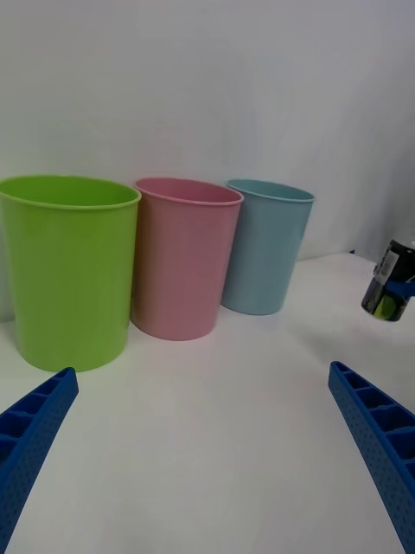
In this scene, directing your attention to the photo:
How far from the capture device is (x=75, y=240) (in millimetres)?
369

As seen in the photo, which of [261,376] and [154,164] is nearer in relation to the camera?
[261,376]

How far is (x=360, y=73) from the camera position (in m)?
0.773

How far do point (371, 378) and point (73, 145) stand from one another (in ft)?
1.812

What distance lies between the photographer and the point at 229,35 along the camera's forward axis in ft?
1.798

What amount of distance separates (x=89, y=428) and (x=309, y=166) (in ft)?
2.349

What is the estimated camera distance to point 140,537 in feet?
0.915

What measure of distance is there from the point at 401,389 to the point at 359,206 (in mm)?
668

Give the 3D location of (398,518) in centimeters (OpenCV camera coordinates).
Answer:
(5.3, 6.6, 9.3)

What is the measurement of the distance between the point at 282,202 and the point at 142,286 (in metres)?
0.260

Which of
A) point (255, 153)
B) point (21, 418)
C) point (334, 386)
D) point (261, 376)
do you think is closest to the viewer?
point (21, 418)

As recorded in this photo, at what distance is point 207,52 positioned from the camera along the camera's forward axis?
54.1 centimetres

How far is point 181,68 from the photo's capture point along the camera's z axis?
52.7cm

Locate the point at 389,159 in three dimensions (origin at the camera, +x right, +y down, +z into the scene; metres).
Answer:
(0.542, -0.352, 0.996)

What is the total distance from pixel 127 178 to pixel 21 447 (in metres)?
0.501

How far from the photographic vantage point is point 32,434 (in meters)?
0.111

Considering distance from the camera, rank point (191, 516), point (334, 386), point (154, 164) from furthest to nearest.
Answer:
1. point (154, 164)
2. point (191, 516)
3. point (334, 386)

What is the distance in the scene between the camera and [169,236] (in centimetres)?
46.4

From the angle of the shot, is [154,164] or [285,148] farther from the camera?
[285,148]

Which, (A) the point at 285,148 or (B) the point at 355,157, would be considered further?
(B) the point at 355,157

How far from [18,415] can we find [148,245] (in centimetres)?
37.5

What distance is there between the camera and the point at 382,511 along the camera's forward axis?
33.0 cm

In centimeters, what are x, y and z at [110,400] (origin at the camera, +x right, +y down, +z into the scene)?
(-11.5, 14.6, 40.6)
